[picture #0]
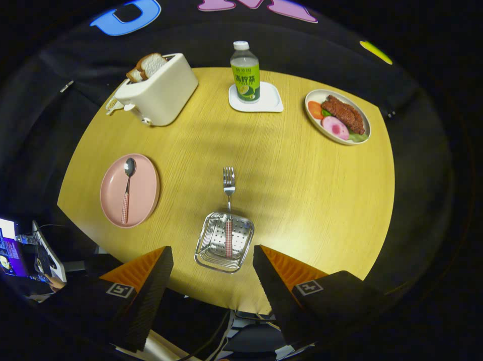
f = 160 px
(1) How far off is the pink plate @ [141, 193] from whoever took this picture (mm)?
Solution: The depth is 345 millimetres.
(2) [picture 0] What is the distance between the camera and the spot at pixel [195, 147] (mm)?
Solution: About 374 millimetres.
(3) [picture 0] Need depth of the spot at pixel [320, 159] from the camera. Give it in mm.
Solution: Roughly 338 millimetres.
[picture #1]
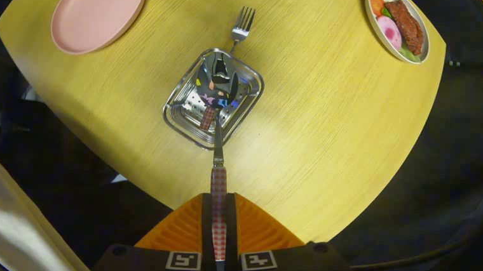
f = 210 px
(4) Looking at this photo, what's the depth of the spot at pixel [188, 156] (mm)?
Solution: About 306 millimetres from the camera.
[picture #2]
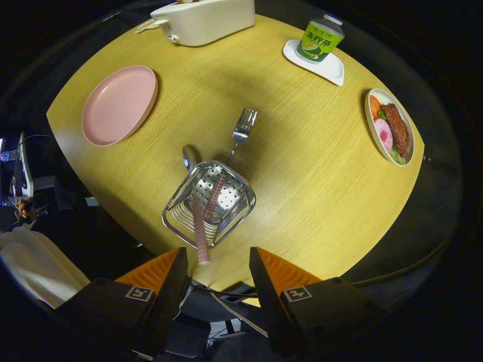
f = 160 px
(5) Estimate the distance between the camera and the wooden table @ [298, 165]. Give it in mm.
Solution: I'd say 253 millimetres.
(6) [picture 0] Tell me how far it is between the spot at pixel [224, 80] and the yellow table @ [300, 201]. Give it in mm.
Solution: Around 477 millimetres.
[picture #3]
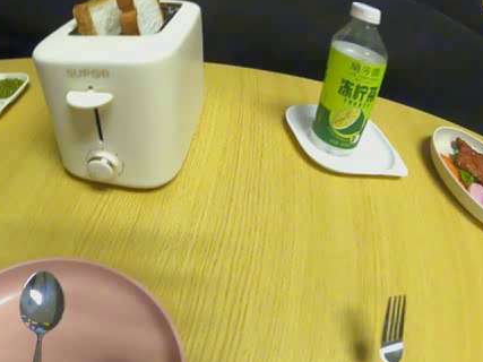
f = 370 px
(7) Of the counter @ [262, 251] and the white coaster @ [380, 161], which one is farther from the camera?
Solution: It would be the white coaster.
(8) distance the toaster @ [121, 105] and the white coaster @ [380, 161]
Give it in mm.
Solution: Straight line: 317 millimetres.
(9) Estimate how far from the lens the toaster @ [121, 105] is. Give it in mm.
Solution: The depth is 286 millimetres.
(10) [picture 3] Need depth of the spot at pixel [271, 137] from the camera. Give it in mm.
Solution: Roughly 467 millimetres from the viewpoint.
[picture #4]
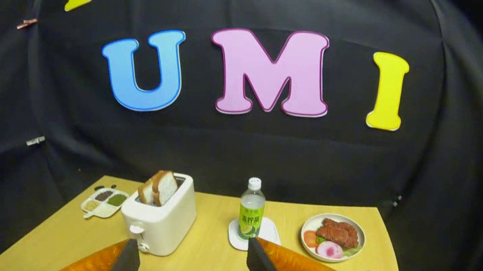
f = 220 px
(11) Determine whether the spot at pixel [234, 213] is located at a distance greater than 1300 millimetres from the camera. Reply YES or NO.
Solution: NO
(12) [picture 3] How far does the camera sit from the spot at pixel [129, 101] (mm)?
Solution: 284 millimetres or so.
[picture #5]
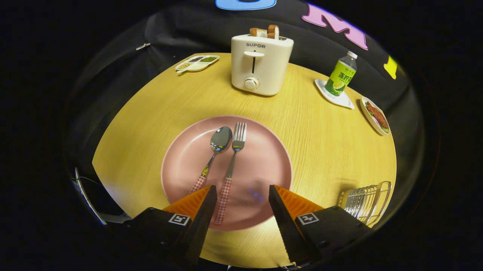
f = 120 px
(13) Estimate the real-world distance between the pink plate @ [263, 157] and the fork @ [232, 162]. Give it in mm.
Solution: Approximately 51 millimetres.
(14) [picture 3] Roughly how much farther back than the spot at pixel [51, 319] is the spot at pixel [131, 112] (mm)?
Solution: About 65 millimetres.
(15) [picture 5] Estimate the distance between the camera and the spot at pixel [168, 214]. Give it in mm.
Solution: Around 62 millimetres.
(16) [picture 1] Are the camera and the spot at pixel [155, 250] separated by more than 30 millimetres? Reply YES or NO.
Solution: YES
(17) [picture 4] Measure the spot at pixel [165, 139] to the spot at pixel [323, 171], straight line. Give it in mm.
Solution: Just about 608 millimetres.
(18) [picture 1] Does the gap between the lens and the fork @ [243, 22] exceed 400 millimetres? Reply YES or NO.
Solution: NO
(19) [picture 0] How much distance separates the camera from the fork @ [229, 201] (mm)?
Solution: 326 millimetres.
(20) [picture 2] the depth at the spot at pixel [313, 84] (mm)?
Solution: Estimated at 240 millimetres.
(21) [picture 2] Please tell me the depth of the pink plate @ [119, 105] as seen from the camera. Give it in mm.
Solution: Somewhere near 233 millimetres.
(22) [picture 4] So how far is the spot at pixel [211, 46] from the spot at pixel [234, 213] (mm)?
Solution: Best guess: 634 millimetres.
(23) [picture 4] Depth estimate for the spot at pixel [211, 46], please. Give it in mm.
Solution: Close to 666 millimetres.
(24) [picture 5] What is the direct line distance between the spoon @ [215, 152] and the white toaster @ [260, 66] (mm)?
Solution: approx 211 millimetres
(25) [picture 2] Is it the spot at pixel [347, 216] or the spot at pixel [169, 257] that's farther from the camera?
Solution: Probably the spot at pixel [347, 216].
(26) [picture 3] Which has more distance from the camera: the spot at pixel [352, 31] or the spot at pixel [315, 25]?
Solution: It's the spot at pixel [315, 25].
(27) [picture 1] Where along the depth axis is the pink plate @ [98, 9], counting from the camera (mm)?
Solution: Estimated at 234 millimetres.
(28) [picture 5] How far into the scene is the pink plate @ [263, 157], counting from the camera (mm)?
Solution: That's 196 millimetres.
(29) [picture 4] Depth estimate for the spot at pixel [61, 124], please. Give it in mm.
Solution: Its depth is about 851 millimetres.
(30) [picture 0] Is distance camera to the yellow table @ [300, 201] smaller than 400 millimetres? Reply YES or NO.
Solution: YES
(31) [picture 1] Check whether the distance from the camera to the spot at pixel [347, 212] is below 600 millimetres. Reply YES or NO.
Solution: YES
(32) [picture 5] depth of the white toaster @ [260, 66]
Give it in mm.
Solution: It's roughly 206 millimetres from the lens.
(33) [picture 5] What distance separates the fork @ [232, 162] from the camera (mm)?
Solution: Roughly 188 millimetres from the viewpoint.
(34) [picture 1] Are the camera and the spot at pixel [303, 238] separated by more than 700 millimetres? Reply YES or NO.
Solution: NO
